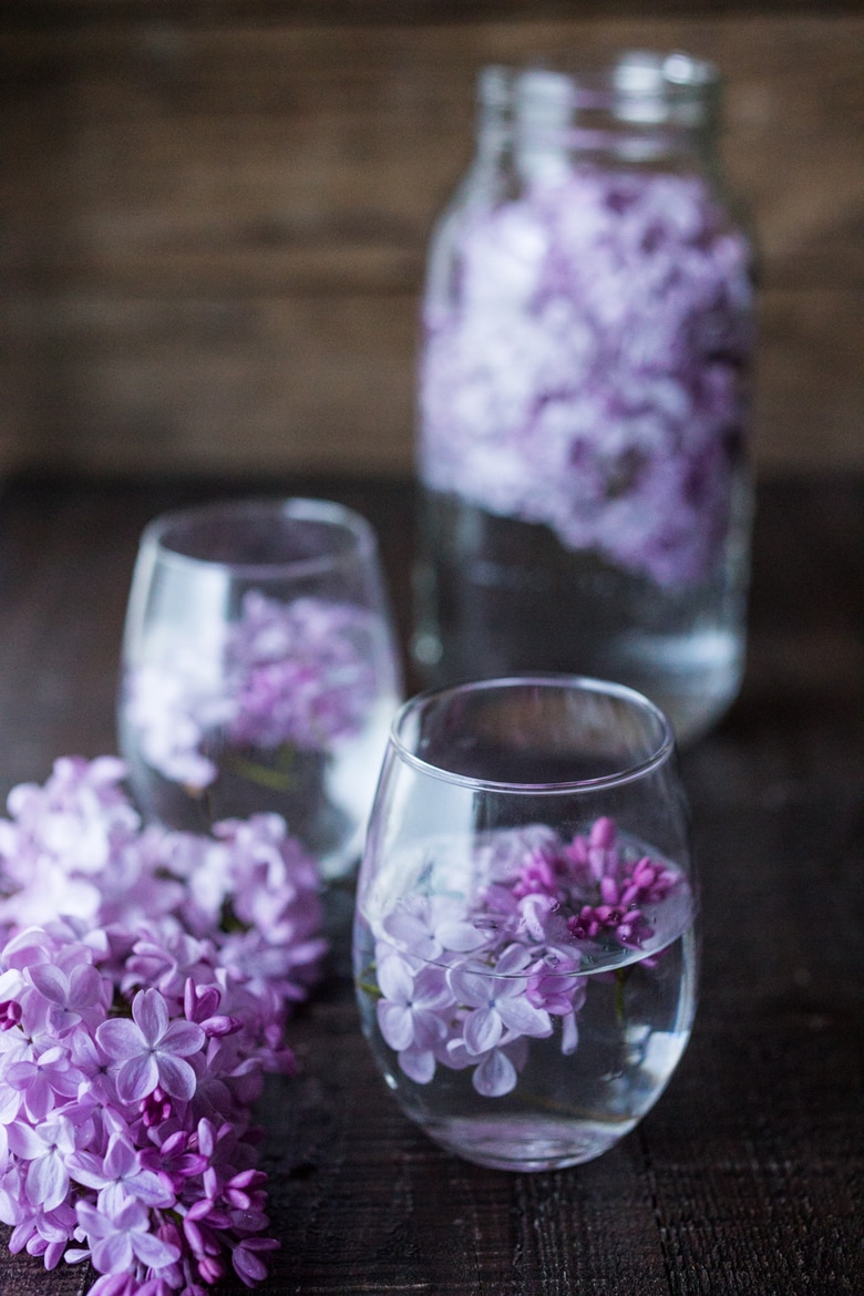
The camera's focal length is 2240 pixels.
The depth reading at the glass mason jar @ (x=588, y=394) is 75 cm.
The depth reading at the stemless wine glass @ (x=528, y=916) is 55 cm.
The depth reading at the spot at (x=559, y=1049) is 55 cm.
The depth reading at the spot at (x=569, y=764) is 60 cm.
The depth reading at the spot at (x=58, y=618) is 87 cm.
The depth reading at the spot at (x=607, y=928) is 55 cm.
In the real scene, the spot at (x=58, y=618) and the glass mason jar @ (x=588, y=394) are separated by 24 cm, point to point.
